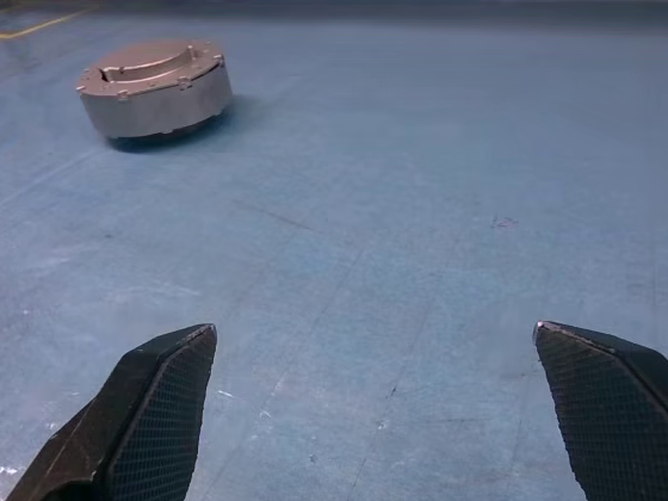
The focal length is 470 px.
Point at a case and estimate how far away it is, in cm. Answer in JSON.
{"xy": [158, 90], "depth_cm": 27.4}
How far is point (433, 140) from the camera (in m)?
0.277
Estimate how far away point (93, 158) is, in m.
0.297
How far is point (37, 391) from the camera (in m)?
0.163
